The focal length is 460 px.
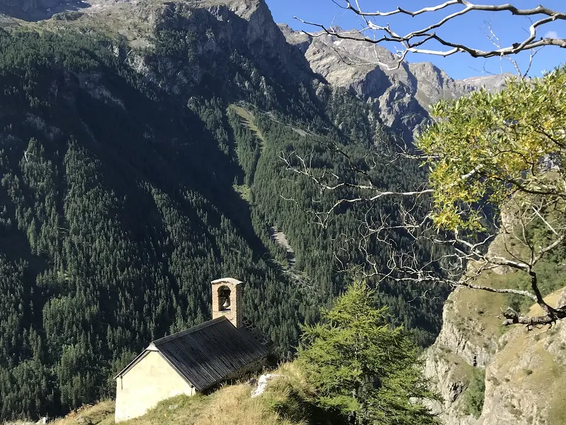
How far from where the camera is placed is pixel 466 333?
175ft

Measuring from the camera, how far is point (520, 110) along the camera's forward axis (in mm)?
6013

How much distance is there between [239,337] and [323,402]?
38.9 feet

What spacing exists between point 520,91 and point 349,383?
18.4 m

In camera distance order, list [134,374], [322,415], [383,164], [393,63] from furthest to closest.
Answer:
[134,374] > [322,415] > [383,164] > [393,63]

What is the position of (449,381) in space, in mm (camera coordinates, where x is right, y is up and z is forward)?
(18656, -18904, 52639)

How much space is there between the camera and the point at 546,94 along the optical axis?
237 inches

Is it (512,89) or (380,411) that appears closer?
(512,89)

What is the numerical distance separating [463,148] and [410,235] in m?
2.42

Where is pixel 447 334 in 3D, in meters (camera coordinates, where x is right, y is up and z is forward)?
(19.74, -14.62, 56.52)

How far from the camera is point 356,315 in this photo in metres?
22.4

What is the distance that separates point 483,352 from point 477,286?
49.3 m

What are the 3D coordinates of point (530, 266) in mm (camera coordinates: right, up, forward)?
(3240, -703, 6226)

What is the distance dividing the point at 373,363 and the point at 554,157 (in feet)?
55.7

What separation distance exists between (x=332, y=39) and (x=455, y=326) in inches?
2081

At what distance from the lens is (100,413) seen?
97.3 feet

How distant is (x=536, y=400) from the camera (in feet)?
98.6

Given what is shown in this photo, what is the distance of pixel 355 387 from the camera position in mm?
21811

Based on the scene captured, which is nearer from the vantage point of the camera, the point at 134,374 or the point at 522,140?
the point at 522,140

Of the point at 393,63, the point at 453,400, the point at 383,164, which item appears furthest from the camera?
the point at 453,400

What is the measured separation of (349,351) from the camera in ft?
72.3

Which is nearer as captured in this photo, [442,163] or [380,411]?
[442,163]

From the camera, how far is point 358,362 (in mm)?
21423
